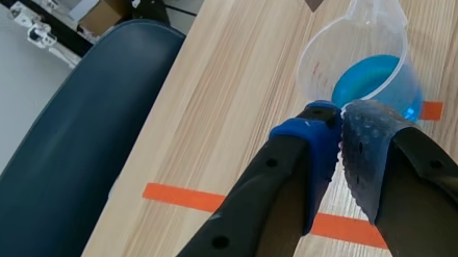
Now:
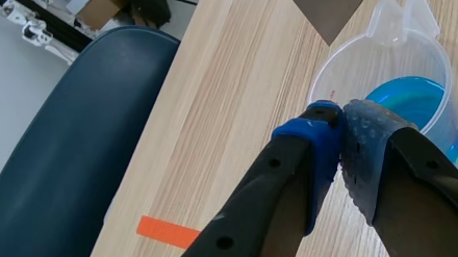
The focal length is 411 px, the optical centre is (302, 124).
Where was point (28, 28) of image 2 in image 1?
[34, 30]
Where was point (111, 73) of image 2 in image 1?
[123, 61]
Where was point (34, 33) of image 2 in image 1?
[39, 36]
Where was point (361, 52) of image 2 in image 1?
[340, 32]
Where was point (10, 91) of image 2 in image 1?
[12, 90]
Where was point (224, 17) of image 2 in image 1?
[226, 14]
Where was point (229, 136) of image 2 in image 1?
[228, 113]
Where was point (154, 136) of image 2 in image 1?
[160, 116]
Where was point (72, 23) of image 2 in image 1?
[75, 28]
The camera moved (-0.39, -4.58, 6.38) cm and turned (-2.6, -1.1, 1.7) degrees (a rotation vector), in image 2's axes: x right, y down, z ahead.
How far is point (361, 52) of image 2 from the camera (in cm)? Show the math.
Match in image 1: (340, 32)
Lens distortion: small
Corrected for the turn = (340, 32) rotated by (2.6, 1.1, -1.7) degrees = (345, 11)
Shift in y = 11 − 52 = -41 px
Pixels from centre = 11 − 124 = -113 px
Depth = (focal length × move down − pixels from centre × move ahead) ÷ shift = (411 × (-4.58) − (-113) × 6.38) ÷ (-41) = (-1882.38 − (-720.94)) ÷ (-41) = -1161.44 ÷ (-41) = 28.3 cm
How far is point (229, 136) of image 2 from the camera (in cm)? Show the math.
Match in image 1: (228, 113)
Lens distortion: small
Corrected for the turn = (228, 113) rotated by (2.6, 1.1, -1.7) degrees = (235, 96)
Shift in y = 96 − 136 = -40 px
Pixels from centre = 96 − 124 = -28 px
Depth = (focal length × move down − pixels from centre × move ahead) ÷ shift = (411 × (-4.58) − (-28) × 6.38) ÷ (-40) = (-1882.38 − (-178.64)) ÷ (-40) = -1703.74 ÷ (-40) = 42.6 cm
